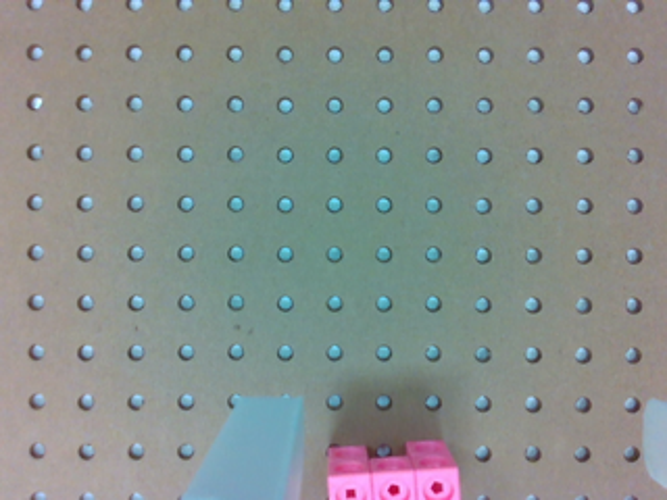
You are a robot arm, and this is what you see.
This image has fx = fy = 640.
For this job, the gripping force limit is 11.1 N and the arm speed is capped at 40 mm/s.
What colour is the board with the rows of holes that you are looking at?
Tan or light brown
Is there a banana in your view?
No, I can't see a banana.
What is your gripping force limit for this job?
11.1 N
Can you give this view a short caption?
Gripper over a pegboard with connecting cubes
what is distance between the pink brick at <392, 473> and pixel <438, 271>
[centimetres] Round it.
10
